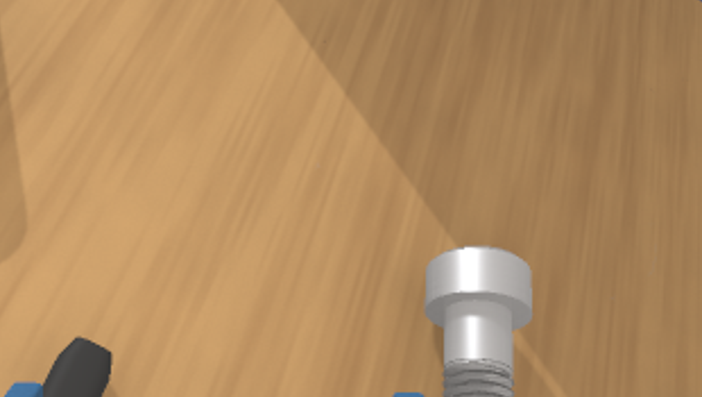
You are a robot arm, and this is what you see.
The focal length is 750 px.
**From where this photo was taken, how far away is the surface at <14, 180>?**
7.9 in

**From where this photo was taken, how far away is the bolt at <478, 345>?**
8.8 in

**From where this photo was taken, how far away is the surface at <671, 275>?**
12.4 in

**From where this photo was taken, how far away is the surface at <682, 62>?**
15.4 in

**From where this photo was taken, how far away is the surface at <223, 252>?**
8.8 in

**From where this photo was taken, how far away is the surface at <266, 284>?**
8.9 in

